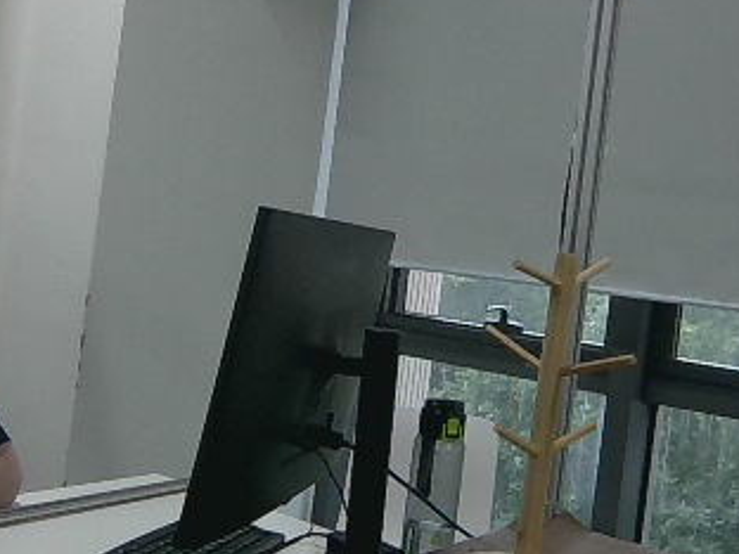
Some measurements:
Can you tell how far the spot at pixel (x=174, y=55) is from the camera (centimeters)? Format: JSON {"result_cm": 252.1}
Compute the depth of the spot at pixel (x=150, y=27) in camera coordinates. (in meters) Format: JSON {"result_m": 2.455}
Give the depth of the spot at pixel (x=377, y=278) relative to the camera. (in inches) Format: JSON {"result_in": 55.1}
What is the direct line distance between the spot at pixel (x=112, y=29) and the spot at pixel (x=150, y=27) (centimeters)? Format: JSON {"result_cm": 10.5}
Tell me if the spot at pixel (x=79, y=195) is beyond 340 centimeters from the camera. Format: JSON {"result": false}
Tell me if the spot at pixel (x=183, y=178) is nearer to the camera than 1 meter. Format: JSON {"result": false}
